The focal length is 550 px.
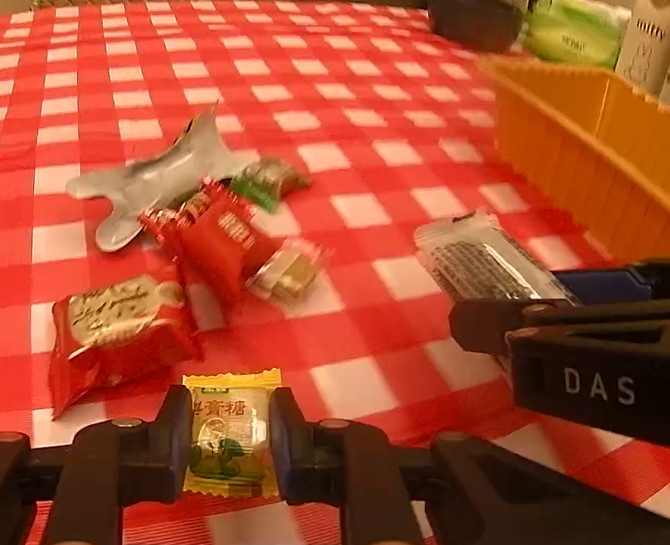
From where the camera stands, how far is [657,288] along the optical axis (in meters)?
0.173

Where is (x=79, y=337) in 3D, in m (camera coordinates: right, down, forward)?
(-0.089, 0.023, 0.176)

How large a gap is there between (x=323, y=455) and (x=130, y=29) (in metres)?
0.523

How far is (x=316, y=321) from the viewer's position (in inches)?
9.38

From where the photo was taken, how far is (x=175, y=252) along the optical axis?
0.737 feet

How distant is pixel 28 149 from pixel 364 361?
0.241m

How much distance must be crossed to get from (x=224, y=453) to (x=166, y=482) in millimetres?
39

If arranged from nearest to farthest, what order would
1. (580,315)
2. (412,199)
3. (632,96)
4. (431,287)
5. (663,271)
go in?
(580,315), (663,271), (431,287), (412,199), (632,96)

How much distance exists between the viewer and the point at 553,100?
0.416 metres

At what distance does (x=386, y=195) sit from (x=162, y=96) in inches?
7.36

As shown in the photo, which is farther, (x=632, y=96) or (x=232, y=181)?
(x=632, y=96)

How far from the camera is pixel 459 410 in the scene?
215 millimetres

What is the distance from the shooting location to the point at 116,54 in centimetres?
43.4

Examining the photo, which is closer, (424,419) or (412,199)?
(424,419)

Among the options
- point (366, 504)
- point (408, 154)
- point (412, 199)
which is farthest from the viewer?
point (408, 154)

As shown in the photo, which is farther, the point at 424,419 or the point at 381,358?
the point at 381,358

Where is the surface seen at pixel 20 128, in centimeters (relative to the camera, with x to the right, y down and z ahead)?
(-20.8, -9.8, 31.5)

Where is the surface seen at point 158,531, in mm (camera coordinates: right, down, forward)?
(-53, 83, 153)

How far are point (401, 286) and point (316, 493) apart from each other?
0.580 feet

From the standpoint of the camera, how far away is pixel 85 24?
0.496 meters

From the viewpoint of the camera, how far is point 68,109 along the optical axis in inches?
13.57

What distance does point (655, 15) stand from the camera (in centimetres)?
51.6

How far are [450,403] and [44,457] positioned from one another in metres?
0.167
